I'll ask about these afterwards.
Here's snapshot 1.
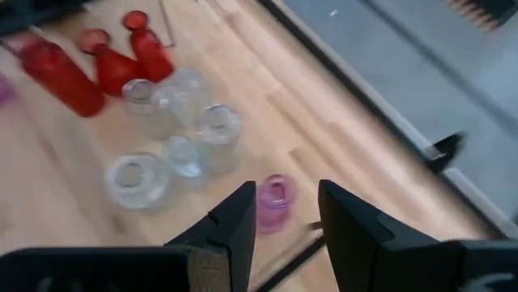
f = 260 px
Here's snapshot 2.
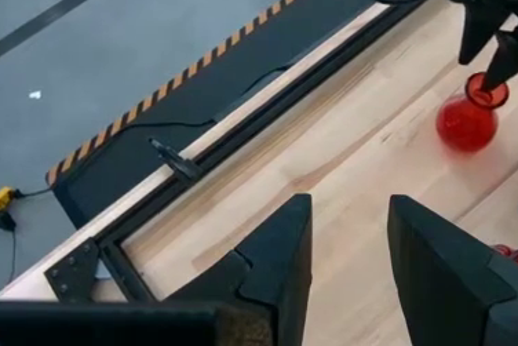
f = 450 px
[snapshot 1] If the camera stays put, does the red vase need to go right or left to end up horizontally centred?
Right.
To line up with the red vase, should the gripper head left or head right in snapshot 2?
Right.
